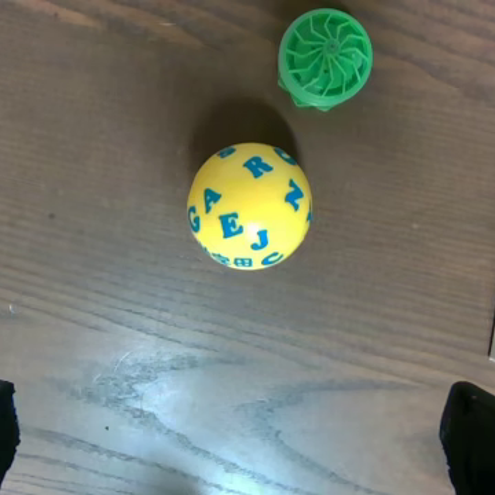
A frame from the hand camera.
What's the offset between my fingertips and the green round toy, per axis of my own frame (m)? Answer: Looks like 0.056 m right, 0.059 m up and 0.192 m forward.
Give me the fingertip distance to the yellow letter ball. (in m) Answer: Estimated at 0.125 m.
